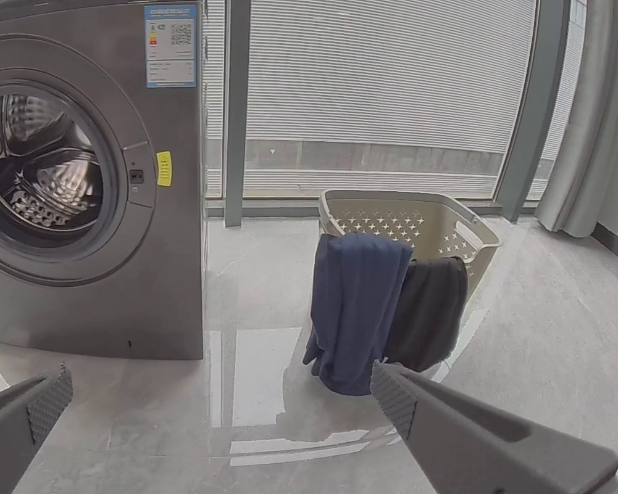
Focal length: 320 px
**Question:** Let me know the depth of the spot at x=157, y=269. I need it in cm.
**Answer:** The spot at x=157, y=269 sits about 52.8 centimeters away.

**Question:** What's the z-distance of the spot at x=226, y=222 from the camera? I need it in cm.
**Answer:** About 123.6 centimeters from the camera.

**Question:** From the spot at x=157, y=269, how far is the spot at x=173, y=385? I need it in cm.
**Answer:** About 29.7 centimeters apart.

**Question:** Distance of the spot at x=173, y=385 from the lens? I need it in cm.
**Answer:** The depth is 64.5 centimeters.

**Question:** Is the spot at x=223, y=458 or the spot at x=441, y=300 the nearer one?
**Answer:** The spot at x=223, y=458 is closer to the camera.

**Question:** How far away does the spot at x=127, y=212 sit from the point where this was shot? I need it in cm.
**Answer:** Around 45.9 centimeters.

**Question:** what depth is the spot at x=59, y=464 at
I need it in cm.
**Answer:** That's 42.3 centimeters.

